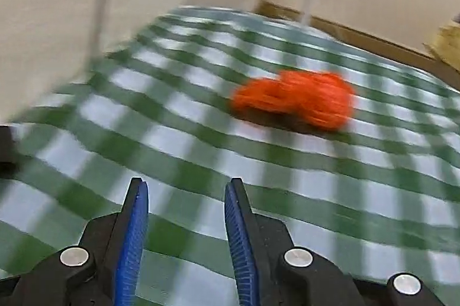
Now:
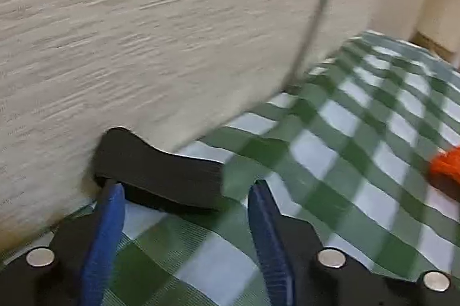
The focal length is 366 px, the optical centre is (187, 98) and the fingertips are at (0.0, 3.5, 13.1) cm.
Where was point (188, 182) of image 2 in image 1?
out of view
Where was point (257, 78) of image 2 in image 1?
[52, 63]
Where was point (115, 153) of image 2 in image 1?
out of view
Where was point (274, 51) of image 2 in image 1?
[61, 37]
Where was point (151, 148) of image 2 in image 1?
out of view
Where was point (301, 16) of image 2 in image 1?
[82, 3]
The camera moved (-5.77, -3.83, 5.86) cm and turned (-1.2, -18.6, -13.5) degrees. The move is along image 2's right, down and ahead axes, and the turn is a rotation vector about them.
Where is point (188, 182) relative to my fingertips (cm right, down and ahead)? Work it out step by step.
Match in image 1: out of view, so can't triangulate
Depth by eye ≈ 17.4 cm
Right of the camera = (x - centre x) * depth / focal length = (188 - 187) * 17.4 / 366 = 0.0 cm
Down from the camera = (y - centre y) * depth / focal length = (182 - 98) * 17.4 / 366 = 4.0 cm
Offset = (right, down, depth) - fingertips = (0.0, 4.0, 17.4) - (0.0, 3.5, 13.1) = (0.0, 0.5, 4.3) cm
Is that point where the fingertips would close? no
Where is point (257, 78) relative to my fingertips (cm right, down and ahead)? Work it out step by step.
Match in image 1: (52, 63)
Lens distortion: too large to triangulate
Depth by eye ≈ 27.4 cm
Right of the camera = (x - centre x) * depth / focal length = (257 - 187) * 27.4 / 366 = 5.2 cm
Down from the camera = (y - centre y) * depth / focal length = (78 - 98) * 27.4 / 366 = -1.5 cm
Offset = (right, down, depth) - fingertips = (5.2, -1.5, 27.4) - (0.0, 3.5, 13.1) = (5.2, -5.0, 14.3) cm
Is that point where the fingertips would close? no
